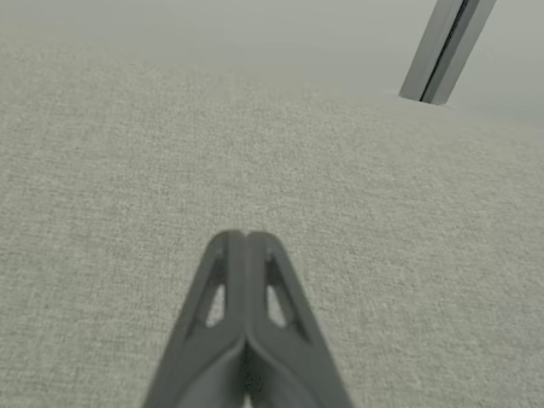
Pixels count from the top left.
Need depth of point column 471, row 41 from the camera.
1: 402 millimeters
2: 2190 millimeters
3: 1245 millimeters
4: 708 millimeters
4
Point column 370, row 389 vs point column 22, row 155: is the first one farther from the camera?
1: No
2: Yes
1
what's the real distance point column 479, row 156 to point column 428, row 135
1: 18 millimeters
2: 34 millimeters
2
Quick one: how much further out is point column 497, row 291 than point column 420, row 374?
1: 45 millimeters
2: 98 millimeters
1
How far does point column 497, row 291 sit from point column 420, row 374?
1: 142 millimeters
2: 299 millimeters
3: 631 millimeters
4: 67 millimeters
4
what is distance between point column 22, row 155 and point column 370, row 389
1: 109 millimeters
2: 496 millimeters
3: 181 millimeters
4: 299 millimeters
3
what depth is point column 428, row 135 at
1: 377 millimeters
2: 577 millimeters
1
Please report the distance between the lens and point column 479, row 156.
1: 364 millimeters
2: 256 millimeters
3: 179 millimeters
1
